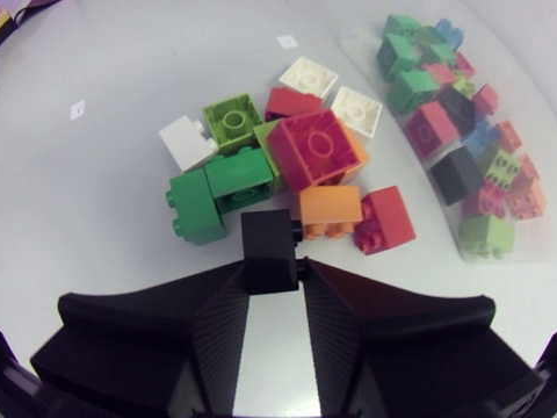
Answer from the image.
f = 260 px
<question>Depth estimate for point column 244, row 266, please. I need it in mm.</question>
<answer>It's roughly 101 mm from the lens.</answer>
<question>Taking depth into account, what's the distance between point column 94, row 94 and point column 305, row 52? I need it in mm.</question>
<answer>Approximately 192 mm.</answer>
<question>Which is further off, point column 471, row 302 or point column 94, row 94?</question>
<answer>point column 94, row 94</answer>
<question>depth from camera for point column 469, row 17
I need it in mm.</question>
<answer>The depth is 76 mm.</answer>
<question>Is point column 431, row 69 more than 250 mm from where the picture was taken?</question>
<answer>no</answer>
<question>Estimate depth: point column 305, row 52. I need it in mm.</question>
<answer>Close to 201 mm.</answer>
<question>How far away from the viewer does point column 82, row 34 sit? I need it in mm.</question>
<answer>201 mm or so.</answer>
